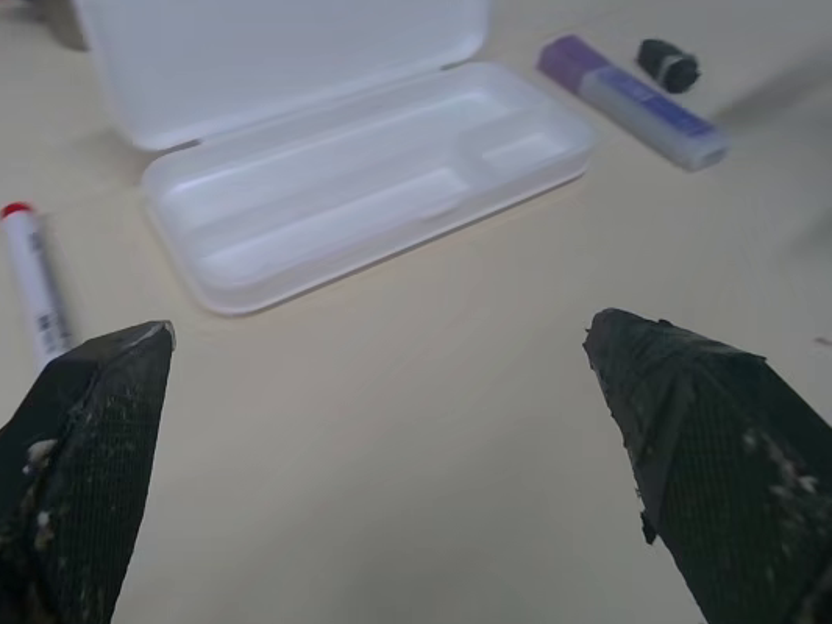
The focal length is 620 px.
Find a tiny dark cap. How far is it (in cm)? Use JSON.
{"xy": [668, 64], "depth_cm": 35.5}
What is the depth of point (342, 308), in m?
0.245
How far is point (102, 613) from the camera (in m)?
0.069
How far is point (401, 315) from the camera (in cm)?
24.1
